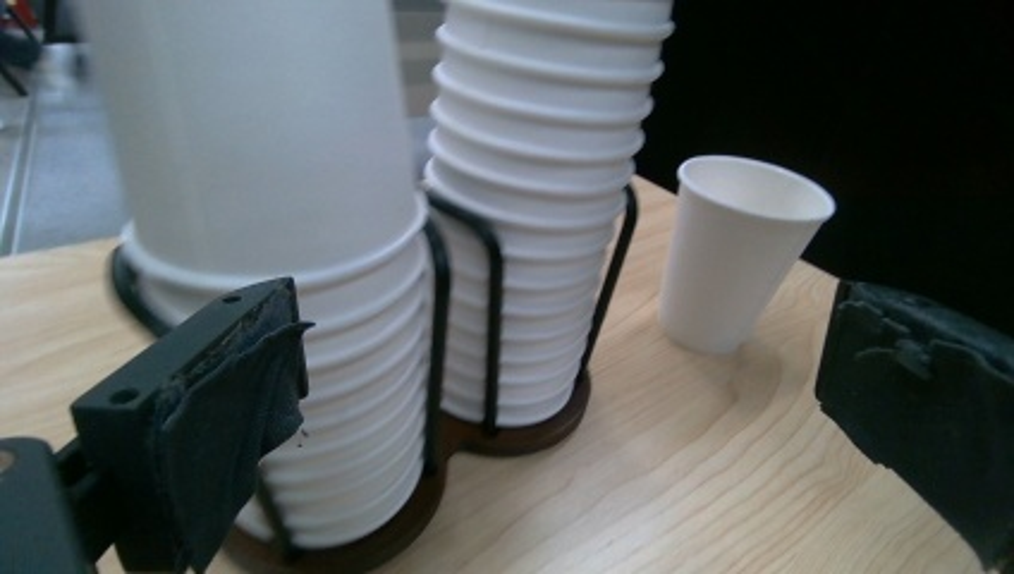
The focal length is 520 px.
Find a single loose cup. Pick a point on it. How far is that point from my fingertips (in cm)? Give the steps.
Where the fingertips would meet: at (551, 321), depth ≈ 11.4 cm
Single loose cup: at (737, 252), depth ≈ 29.1 cm
Ahead = object depth − fingertip depth = 29.1 − 11.4 = 17.7 cm
Right of the fingertips ≈ 12.0 cm
Down from the fingertips ≈ -2.7 cm
Total distance = √(ahead² + right² + down²) = √(17.7² + 12.0² + (-2.7)²) = 21.6 cm
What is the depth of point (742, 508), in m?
0.25
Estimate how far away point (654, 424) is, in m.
0.29
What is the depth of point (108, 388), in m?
0.06
